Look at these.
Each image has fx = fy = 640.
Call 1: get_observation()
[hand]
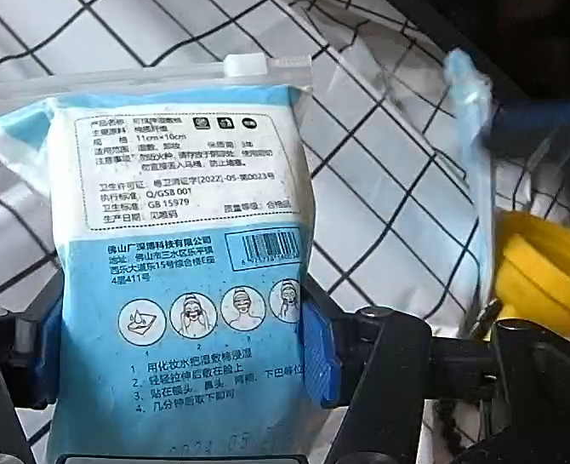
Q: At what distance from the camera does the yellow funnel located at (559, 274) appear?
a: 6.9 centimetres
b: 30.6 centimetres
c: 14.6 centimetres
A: b
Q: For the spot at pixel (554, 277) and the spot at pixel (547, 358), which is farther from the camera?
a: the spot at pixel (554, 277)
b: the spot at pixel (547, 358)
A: a
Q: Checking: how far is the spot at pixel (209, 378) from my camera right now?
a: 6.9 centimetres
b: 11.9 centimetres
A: b
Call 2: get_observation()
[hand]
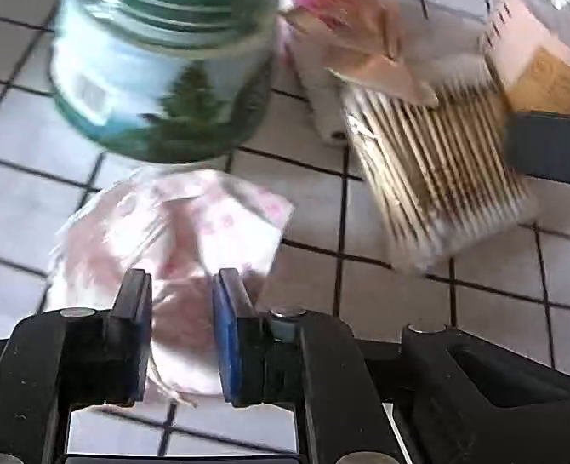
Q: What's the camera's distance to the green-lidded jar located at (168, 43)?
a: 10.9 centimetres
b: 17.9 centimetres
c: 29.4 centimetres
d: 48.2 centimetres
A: b
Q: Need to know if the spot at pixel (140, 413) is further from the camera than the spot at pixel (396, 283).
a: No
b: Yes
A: a
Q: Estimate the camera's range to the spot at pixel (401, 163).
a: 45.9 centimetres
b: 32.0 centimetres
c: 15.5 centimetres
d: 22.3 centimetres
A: d
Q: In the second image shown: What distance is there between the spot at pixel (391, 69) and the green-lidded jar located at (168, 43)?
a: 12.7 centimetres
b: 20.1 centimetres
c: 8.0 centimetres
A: c
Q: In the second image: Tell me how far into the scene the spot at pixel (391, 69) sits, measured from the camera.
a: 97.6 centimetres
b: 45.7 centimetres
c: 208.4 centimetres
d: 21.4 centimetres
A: d
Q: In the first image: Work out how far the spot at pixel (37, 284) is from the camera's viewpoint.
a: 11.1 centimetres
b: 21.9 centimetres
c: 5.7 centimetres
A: b
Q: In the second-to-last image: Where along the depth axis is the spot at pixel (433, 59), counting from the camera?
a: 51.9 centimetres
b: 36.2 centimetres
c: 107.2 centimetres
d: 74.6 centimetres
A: a
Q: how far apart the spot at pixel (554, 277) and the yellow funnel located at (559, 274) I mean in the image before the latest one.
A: 0.3 centimetres
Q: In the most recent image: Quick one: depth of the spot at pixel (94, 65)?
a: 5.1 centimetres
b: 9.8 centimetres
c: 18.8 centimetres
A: c
